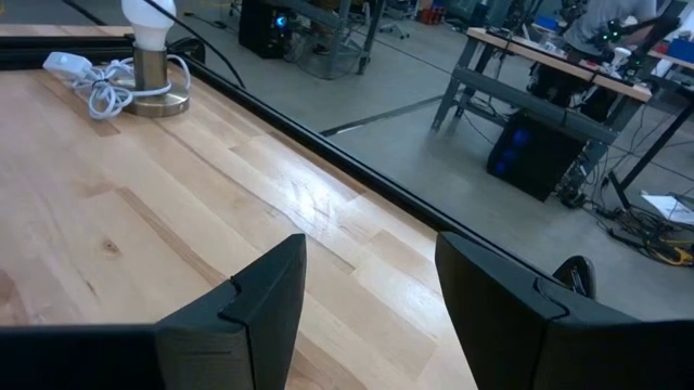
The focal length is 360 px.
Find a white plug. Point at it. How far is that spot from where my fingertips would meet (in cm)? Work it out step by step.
Where the fingertips would meet: pixel (379, 253), depth ≈ 10.9 cm
White plug: pixel (66, 64), depth ≈ 44.6 cm
Forward = object depth − fingertip depth = 44.6 − 10.9 = 33.7 cm
Right of the fingertips ≈ -36.6 cm
Down from the fingertips ≈ -18.3 cm
Distance = √(forward² + right² + down²) = √(33.7² + (-36.6)² + (-18.3)²) = 53.0 cm
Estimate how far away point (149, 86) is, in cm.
46.3
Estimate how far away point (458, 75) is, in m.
2.72
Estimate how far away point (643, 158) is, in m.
2.64
